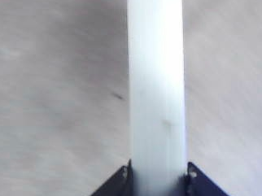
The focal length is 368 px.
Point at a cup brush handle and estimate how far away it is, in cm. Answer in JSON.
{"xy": [154, 67], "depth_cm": 11.4}
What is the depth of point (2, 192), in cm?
28.8
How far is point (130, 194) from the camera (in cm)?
11.6
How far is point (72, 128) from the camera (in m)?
0.287
